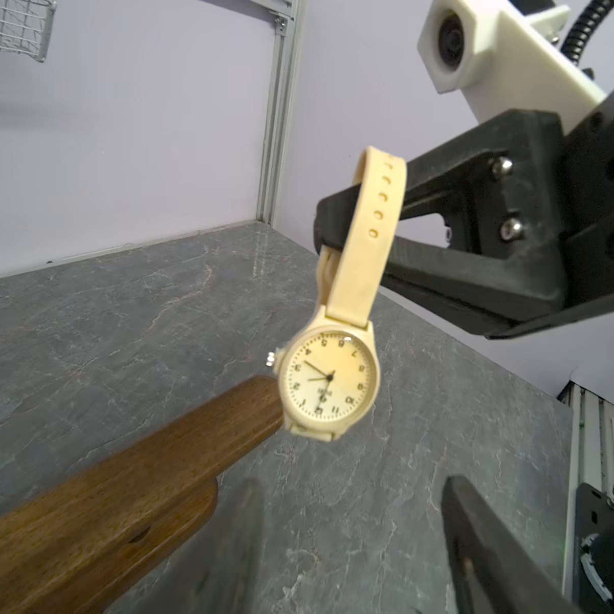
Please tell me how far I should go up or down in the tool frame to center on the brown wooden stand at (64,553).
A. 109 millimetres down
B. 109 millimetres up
A
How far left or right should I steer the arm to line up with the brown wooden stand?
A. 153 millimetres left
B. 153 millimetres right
A
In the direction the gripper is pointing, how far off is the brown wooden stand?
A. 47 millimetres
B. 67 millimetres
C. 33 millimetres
A
